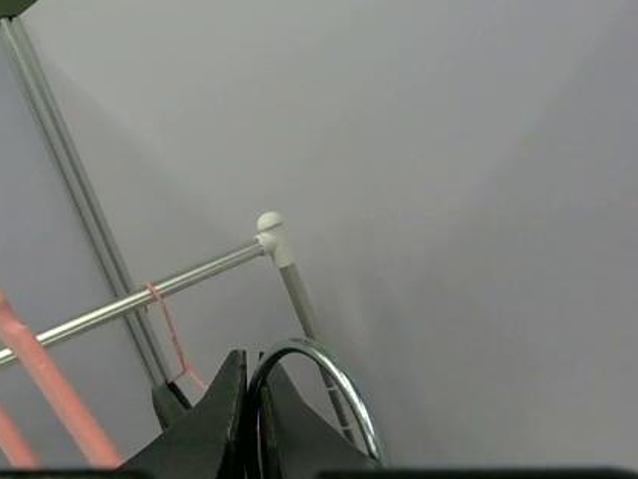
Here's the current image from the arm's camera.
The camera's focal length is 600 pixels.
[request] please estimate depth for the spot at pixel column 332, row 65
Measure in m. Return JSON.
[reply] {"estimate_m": 0.724}
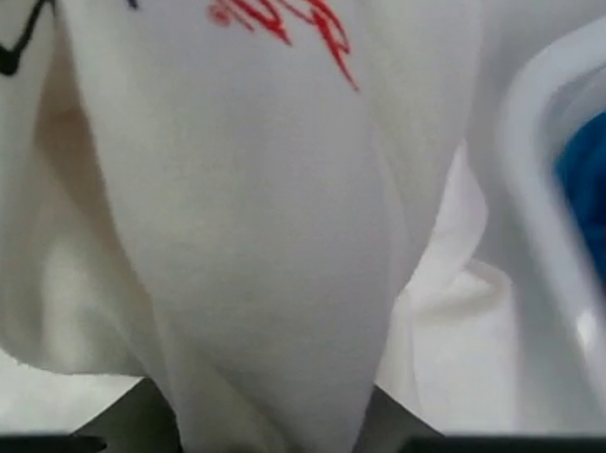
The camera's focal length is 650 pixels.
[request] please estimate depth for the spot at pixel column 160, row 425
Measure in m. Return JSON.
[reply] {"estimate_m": 0.081}
